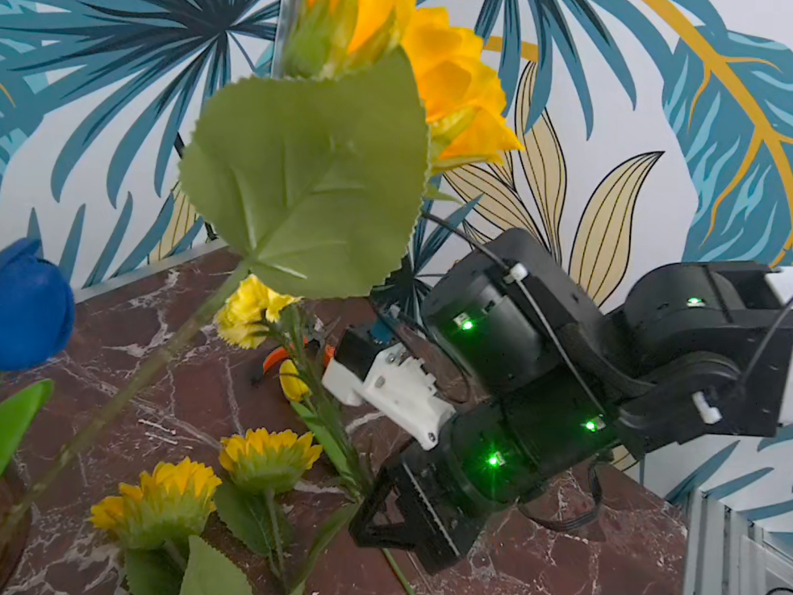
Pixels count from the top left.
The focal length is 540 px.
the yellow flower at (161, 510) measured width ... 0.055m.
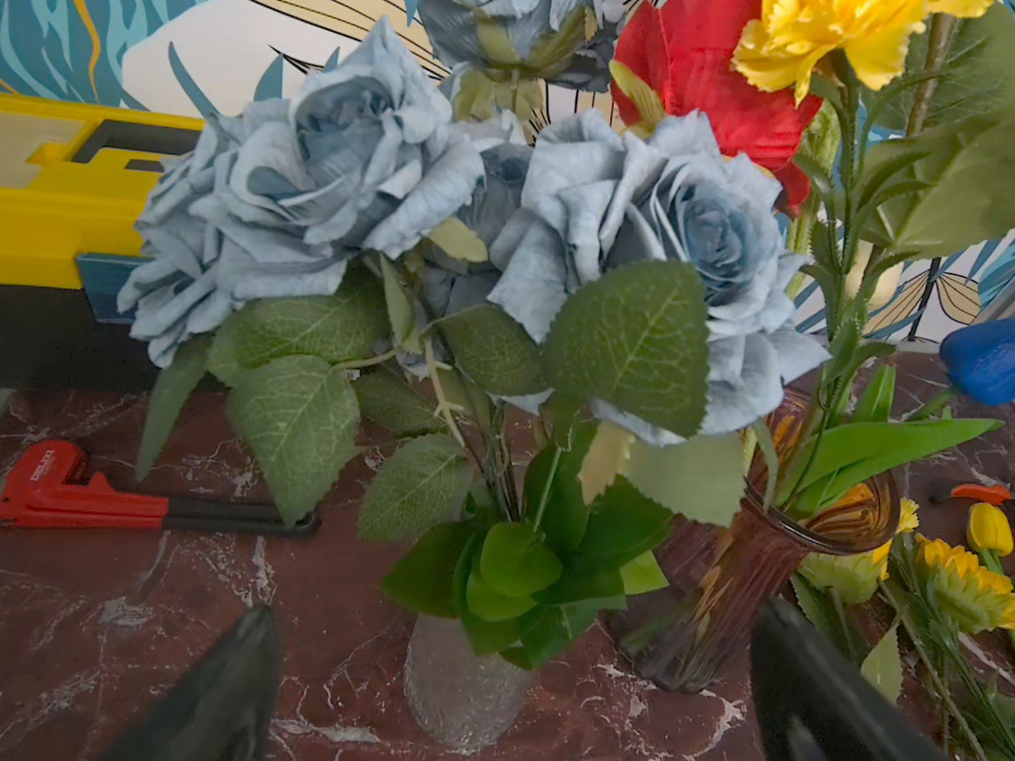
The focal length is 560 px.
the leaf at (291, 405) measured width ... 0.032m.
